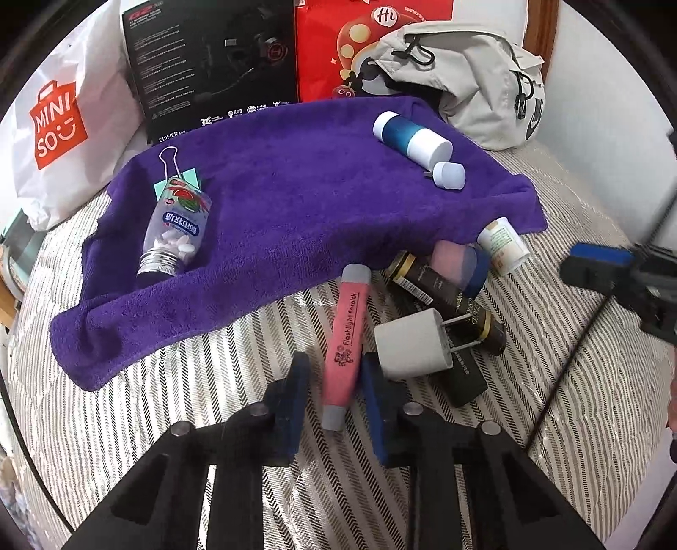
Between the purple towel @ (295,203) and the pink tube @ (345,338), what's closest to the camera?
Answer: The pink tube
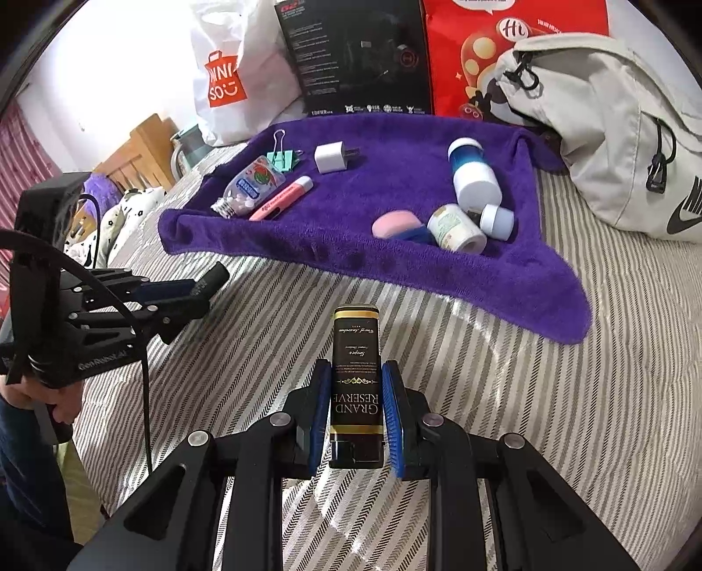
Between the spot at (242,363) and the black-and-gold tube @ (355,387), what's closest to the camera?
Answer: The black-and-gold tube @ (355,387)
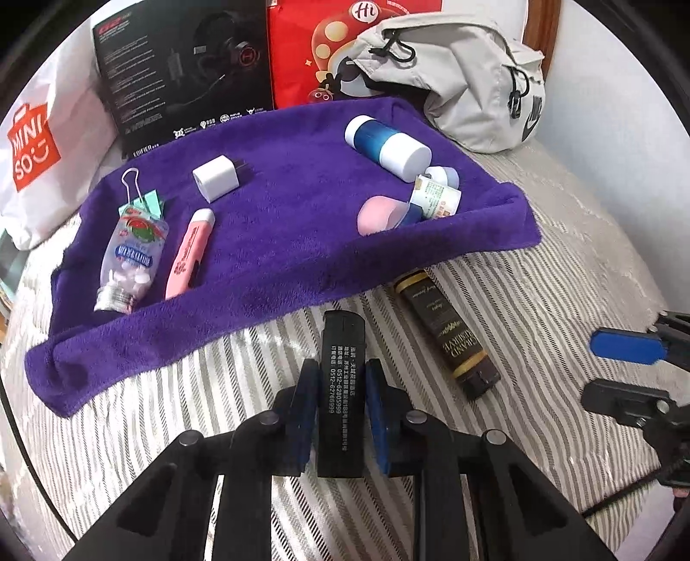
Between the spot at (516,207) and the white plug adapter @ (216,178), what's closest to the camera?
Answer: The spot at (516,207)
